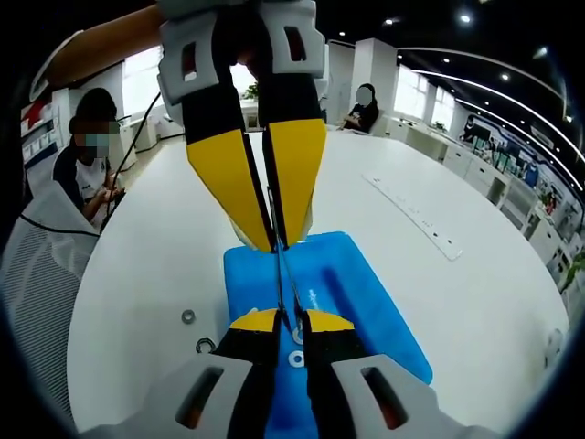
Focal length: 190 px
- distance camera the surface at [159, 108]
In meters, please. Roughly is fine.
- 2.94 m
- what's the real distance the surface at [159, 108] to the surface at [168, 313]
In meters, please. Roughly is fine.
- 4.78 m
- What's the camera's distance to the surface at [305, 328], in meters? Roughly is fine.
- 0.09 m
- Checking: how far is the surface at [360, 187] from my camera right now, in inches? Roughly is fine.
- 15 in
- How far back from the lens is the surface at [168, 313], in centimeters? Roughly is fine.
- 15 cm
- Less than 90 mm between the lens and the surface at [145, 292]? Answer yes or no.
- no
